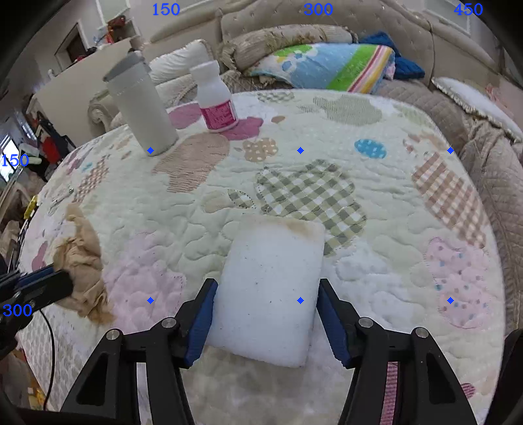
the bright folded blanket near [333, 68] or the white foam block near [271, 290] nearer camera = the white foam block
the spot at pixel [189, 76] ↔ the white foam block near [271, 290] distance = 153.6 centimeters
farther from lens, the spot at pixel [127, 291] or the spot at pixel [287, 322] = the spot at pixel [127, 291]
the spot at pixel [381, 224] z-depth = 15.1 centimeters
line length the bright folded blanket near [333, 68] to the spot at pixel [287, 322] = 86.4 centimeters
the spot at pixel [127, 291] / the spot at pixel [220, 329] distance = 12.6 centimeters
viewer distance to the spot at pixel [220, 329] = 9.4 centimeters
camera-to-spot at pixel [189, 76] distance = 102.2 centimeters
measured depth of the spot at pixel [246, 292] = 9.9 centimeters
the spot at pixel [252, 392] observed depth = 10.3 centimeters
